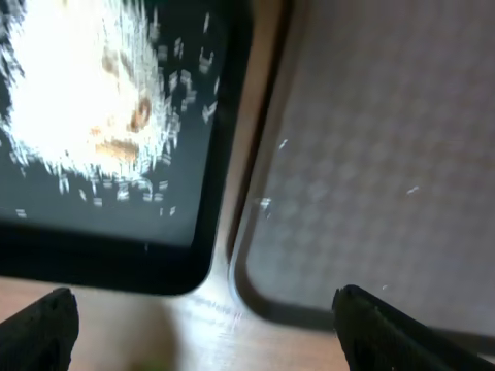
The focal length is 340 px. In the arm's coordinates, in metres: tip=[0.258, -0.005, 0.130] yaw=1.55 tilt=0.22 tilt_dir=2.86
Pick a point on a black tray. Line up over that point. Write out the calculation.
Black tray: pixel (75, 248)
Where the gripper would land: (190, 186)
Gap right in the image: about -0.082 m
Gap up in the image: about -0.046 m
Image right, in the arm's axes = (cos(yaw), sin(yaw)) = (cos(1.55), sin(1.55)) = (0.021, 1.000)
Image up, in the arm's axes = (-sin(yaw), cos(yaw)) = (-1.000, 0.021)
Move = gap right * image right + gap up * image up = -0.082 * (0.021, 1.000) + (-0.046) * (-1.000, 0.021) = (0.044, -0.083) m
Target = tip + move = (0.258, -0.005) + (0.044, -0.083) = (0.302, -0.088) m
Length of the move = sqrt(0.044^2 + (-0.083)^2) = 0.094 m
Lined up already (within 0.02 m)? 0.094 >= 0.02, so no
